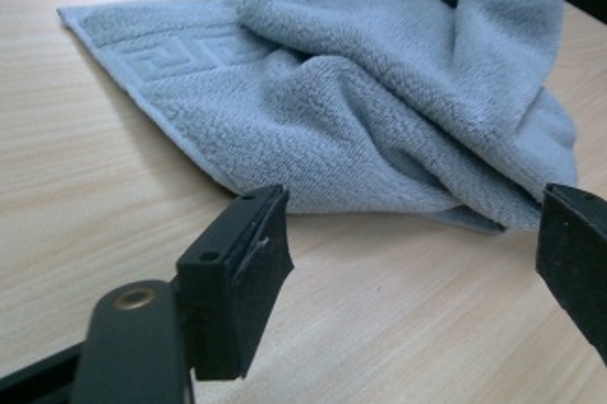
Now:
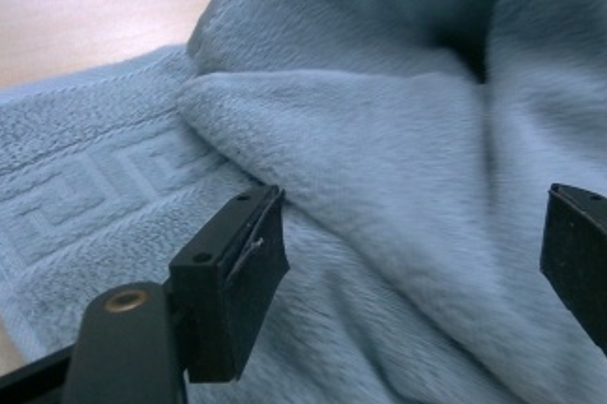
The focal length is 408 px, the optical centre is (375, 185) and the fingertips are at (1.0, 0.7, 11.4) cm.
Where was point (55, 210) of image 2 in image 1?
[159, 60]
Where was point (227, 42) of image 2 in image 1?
out of view
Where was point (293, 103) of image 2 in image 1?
[320, 6]
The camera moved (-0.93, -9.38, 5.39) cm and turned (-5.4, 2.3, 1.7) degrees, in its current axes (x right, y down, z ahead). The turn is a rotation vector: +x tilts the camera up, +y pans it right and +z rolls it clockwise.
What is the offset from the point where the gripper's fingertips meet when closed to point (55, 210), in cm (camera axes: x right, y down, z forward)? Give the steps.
In image 1: (159, 60)
Lens distortion: small
Corrected for the turn = (159, 60) rotated by (5.4, -2.3, -1.7) degrees = (125, 20)
Disparity in y = 20 - 210 = -190 px
Pixels from centre = 20 - 185 = -165 px
Depth = (focal length * move down - pixels from centre * move ahead) / disparity = (408 * (-9.38) - (-165) * 5.39) / (-190) = (-3827.04 - (-889.35)) / (-190) = -2937.69 / (-190) = 15.5 cm
Right of the camera ~ -12.3 cm
Down from the camera ~ 1.0 cm
Offset = (right, down, depth) - fingertips = (-12.3, 1.0, 15.5) - (1.0, 0.7, 11.4) = (-13.3, 0.3, 4.1) cm
Would the fingertips close on that exact spot? no
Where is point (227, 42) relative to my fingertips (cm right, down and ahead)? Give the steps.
In image 1: out of view, so can't triangulate
Depth ~ 19.1 cm
Right of the camera = (x - centre x) * depth / focal length = (227 - 375) * 19.1 / 408 = -6.9 cm
Down from the camera = (y - centre y) * depth / focal length = (42 - 185) * 19.1 / 408 = -6.7 cm
Offset = (right, down, depth) - fingertips = (-6.9, -6.7, 19.1) - (1.0, 0.7, 11.4) = (-7.9, -7.4, 7.7) cm
Would the fingertips close on that exact spot? no
